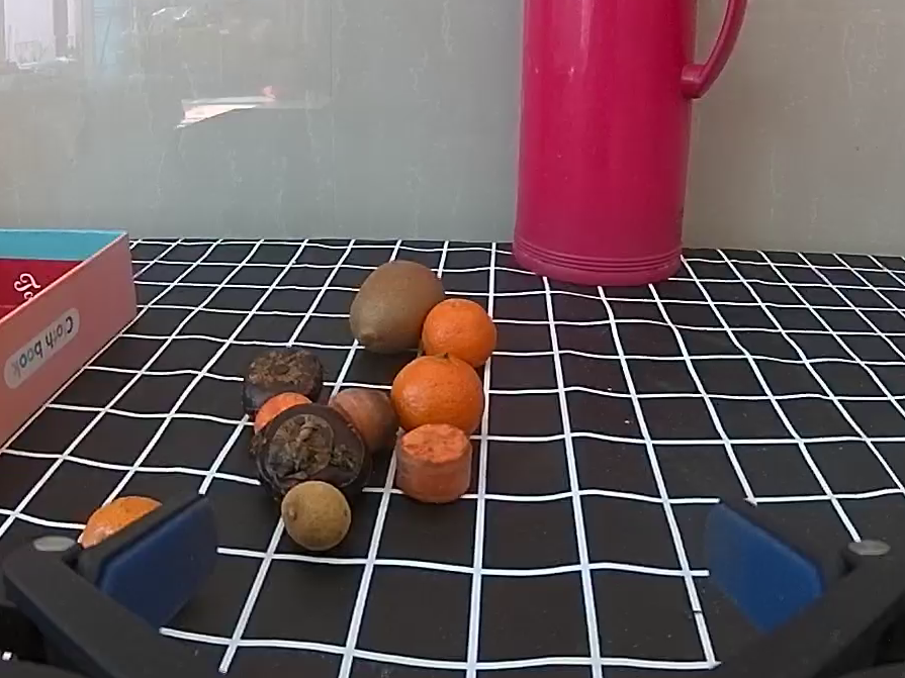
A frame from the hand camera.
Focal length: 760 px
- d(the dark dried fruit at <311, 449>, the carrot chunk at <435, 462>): 0.05 meters
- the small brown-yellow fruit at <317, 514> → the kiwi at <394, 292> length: 0.18 meters
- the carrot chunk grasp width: 0.03 meters
